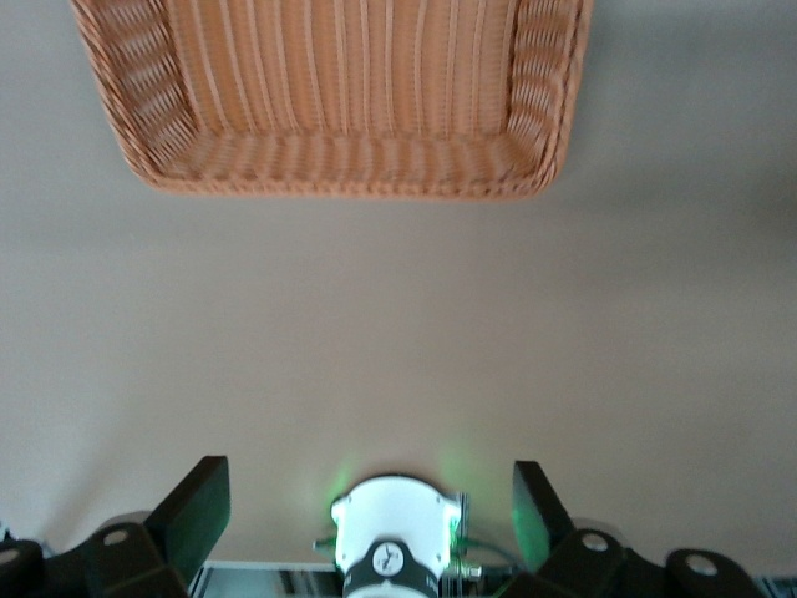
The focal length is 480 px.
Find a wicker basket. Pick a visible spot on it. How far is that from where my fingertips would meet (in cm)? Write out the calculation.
Where the fingertips would meet: at (372, 486), depth ≈ 16.4 cm
Wicker basket: at (375, 99), depth ≈ 40.1 cm
Ahead = object depth - fingertip depth = 40.1 - 16.4 = 23.7 cm
Right of the fingertips ≈ -1.2 cm
Down from the fingertips ≈ -23.3 cm
Total distance = sqrt(ahead^2 + right^2 + down^2) = sqrt(23.7^2 + (-1.2)^2 + (-23.3)^2) = 33.3 cm
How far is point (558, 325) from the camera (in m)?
0.52
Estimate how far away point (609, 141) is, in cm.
41.5
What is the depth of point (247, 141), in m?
0.42
